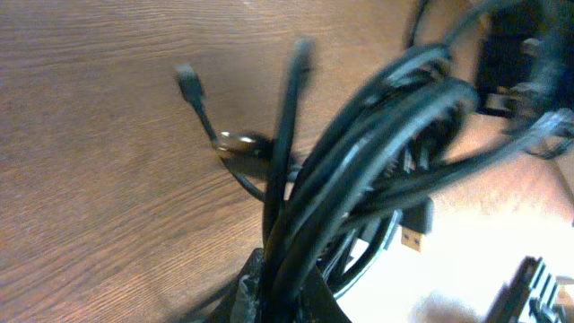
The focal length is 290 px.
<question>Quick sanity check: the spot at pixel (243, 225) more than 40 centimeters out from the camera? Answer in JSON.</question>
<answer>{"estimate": false}</answer>
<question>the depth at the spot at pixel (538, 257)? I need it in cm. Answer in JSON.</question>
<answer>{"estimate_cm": 52}</answer>
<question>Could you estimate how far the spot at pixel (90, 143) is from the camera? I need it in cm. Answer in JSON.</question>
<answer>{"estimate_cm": 23}</answer>
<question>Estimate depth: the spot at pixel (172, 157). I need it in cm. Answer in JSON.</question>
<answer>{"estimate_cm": 26}</answer>
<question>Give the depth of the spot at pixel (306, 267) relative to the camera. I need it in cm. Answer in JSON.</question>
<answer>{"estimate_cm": 7}</answer>
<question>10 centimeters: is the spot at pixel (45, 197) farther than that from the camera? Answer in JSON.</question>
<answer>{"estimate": true}</answer>
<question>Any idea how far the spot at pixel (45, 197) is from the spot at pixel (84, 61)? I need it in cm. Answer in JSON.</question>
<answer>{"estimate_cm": 12}</answer>
